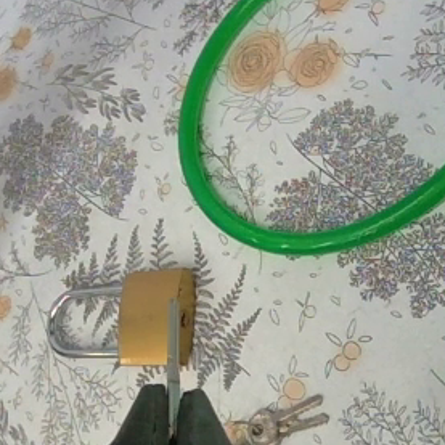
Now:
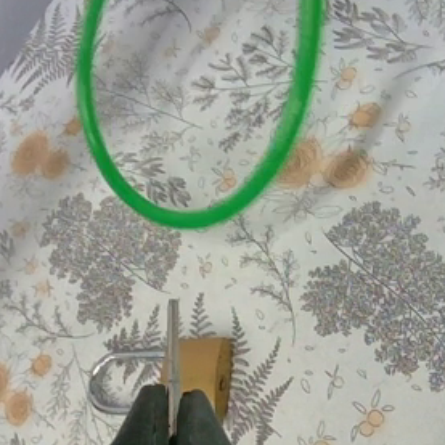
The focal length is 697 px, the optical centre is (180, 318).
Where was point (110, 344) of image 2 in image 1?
[68, 281]
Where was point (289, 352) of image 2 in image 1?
[256, 280]
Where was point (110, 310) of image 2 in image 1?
[66, 244]
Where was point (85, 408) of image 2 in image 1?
[47, 352]
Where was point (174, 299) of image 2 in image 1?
[132, 227]
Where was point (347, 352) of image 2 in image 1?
[319, 277]
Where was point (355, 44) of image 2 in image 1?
out of view
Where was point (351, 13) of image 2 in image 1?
out of view
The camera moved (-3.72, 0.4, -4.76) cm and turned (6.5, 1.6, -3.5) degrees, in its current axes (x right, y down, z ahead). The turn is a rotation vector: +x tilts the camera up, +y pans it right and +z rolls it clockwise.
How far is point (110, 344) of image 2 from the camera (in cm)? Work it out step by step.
Same point in image 1: (68, 281)
Lens distortion: small
Corrected for the turn = (68, 281) rotated by (-6.5, -1.6, 3.5) degrees = (48, 353)
Disparity in x = 48 - 110 = -62 px
Pixels from centre = 48 - 180 = -132 px
Depth = (focal length * move right - pixels from centre * move ahead) / disparity = (697 * (-3.72) - (-132) * (-4.76)) / (-62) = (-2592.84 - 628.32) / (-62) = -3221.16 / (-62) = 52.0 cm
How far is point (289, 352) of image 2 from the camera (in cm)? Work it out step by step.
Same point in image 1: (256, 280)
Lens distortion: small
Corrected for the turn = (256, 280) rotated by (-6.5, -1.6, 3.5) degrees = (236, 363)
Disparity in x = 236 - 289 = -53 px
Pixels from centre = 236 - 180 = 56 px
Depth = (focal length * move right - pixels from centre * move ahead) / disparity = (697 * (-3.72) - 56 * (-4.76)) / (-53) = (-2592.84 - (-266.56)) / (-53) = -2326.28 / (-53) = 43.9 cm
